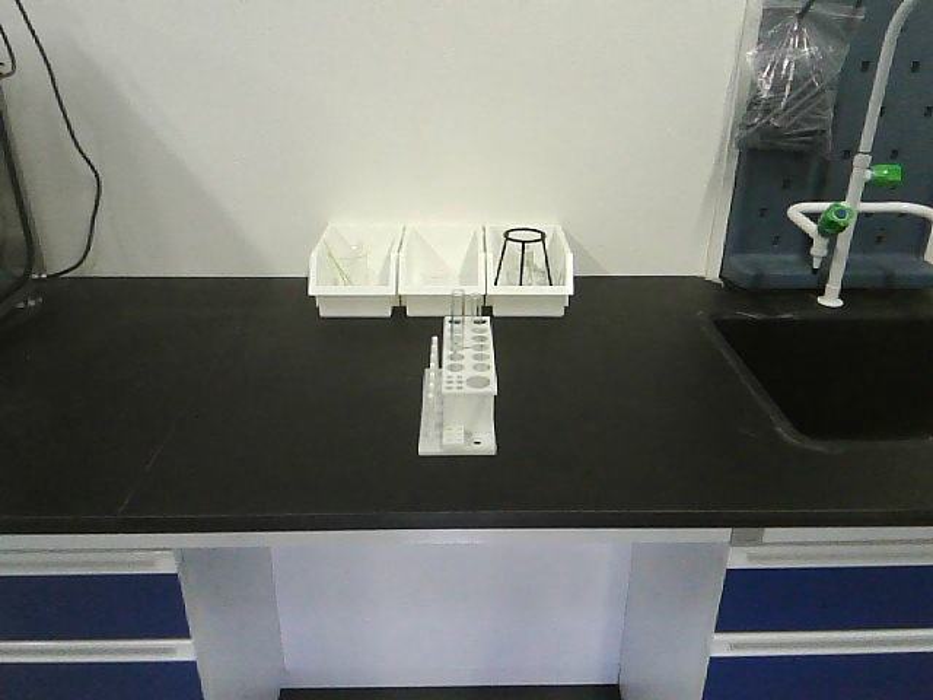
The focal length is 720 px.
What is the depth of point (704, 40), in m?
1.323
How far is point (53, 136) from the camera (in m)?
1.386
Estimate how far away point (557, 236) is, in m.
1.440
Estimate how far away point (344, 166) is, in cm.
140.7
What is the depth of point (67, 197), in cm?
143.8
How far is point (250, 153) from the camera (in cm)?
141.3
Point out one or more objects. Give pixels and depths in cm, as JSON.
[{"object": "clear glass beaker", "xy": [349, 245], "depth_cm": 145.1}]
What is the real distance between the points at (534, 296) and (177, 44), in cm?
80.6
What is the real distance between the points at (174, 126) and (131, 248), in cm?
27.3
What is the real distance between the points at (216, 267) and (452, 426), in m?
0.795
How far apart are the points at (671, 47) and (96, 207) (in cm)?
116.3
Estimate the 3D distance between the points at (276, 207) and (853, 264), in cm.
115.9
